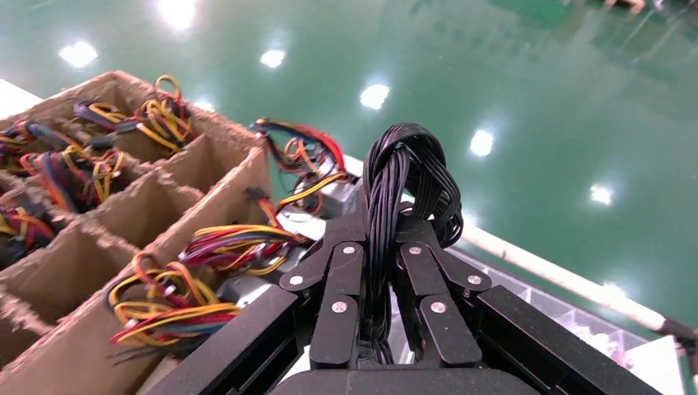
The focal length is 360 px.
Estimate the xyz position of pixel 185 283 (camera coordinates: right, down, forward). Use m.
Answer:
(-0.150, 0.074, 0.323)

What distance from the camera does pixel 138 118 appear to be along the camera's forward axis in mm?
474

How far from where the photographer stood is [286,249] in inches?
15.93

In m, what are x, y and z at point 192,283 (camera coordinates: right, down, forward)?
(-0.144, 0.074, 0.322)

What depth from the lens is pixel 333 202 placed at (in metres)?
0.481

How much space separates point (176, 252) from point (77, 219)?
0.360ft

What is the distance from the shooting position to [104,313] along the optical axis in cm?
31.9

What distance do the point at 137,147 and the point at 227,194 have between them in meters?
0.174

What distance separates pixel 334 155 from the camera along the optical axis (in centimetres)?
45.6

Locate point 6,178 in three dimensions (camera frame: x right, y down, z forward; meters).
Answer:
(-0.376, -0.024, 0.387)

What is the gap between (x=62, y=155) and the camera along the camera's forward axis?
1.266 feet

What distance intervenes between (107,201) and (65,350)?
16.5cm

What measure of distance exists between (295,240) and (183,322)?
5.55 inches

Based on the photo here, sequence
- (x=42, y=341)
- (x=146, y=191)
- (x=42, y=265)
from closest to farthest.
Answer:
(x=42, y=341)
(x=42, y=265)
(x=146, y=191)

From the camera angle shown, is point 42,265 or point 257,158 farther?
point 257,158

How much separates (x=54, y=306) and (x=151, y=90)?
0.294 metres

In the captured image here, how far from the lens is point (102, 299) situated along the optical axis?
0.313 meters

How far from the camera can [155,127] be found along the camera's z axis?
46.2cm

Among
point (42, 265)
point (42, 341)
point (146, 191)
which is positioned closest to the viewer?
point (42, 341)

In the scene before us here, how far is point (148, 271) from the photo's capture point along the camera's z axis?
0.321 metres

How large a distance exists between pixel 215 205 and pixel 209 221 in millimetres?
20

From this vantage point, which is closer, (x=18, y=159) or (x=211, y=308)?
(x=211, y=308)

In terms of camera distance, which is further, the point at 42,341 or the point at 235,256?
the point at 235,256
